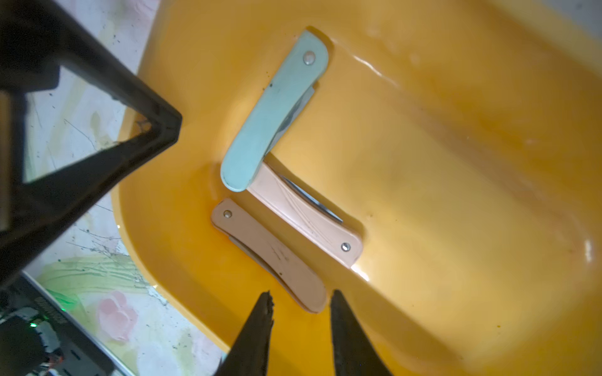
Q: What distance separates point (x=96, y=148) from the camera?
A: Somewhere near 7.3 in.
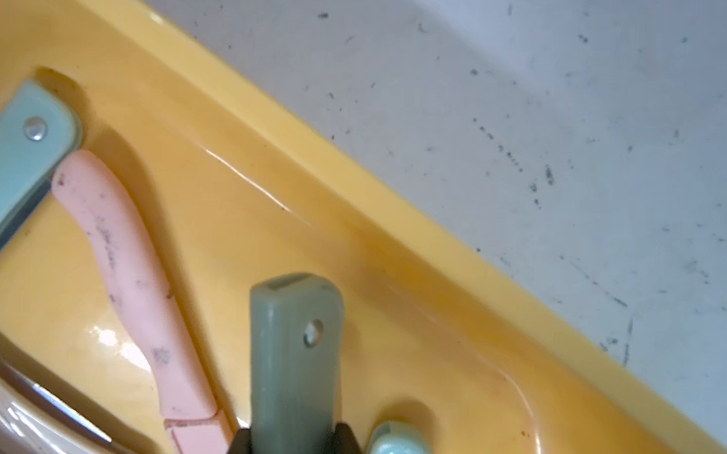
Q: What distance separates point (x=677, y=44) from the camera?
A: Somewhere near 5.5 in.
